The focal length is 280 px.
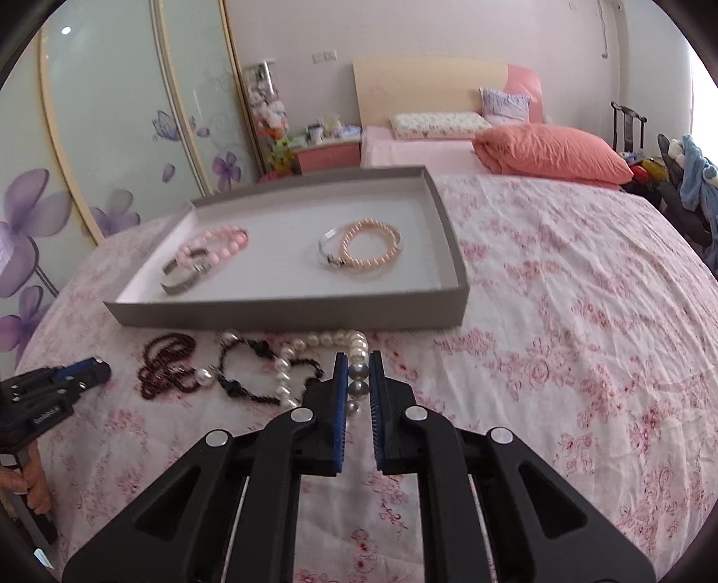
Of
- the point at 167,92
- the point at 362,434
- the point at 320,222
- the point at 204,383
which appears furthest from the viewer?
the point at 167,92

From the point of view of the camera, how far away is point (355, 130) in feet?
5.698

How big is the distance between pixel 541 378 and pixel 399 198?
0.768 ft

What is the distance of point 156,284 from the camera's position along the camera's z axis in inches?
9.84

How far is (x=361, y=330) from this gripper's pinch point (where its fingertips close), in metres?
0.045

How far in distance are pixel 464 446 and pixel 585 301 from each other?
0.177m

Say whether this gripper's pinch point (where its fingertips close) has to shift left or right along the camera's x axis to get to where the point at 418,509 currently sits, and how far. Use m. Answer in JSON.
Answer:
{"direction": "right", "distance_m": 0.026}

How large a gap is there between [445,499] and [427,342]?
0.121 metres

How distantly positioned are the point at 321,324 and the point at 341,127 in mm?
2028

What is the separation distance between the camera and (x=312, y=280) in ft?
0.714

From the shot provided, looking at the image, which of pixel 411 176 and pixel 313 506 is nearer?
pixel 313 506

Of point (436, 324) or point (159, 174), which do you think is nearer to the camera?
point (436, 324)

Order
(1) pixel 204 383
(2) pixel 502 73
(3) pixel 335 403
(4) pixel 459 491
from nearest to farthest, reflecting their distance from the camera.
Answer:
(4) pixel 459 491 < (3) pixel 335 403 < (1) pixel 204 383 < (2) pixel 502 73

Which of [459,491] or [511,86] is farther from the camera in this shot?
[511,86]

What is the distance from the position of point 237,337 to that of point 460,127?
175.7 centimetres

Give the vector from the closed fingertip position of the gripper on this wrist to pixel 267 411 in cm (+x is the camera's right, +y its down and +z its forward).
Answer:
(-5.3, 3.3, 1.3)

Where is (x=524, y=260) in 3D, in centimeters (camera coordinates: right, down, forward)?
(14.1, -2.6, 20.4)

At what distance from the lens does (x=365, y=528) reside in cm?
9.2

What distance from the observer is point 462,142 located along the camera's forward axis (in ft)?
4.525

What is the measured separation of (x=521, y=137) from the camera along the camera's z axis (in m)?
0.842

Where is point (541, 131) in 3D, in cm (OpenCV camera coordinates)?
(78.8, -68.8, 84.6)

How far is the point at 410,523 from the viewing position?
91 millimetres

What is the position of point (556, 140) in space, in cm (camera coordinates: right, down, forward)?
(81.3, -62.0, 79.0)

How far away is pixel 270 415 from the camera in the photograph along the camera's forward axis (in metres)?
0.140

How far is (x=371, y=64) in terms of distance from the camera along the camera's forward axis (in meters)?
1.489

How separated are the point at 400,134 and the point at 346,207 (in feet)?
4.877

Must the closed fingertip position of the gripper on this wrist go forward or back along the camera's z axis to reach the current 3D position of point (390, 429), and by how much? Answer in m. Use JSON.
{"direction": "back", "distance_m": 0.054}
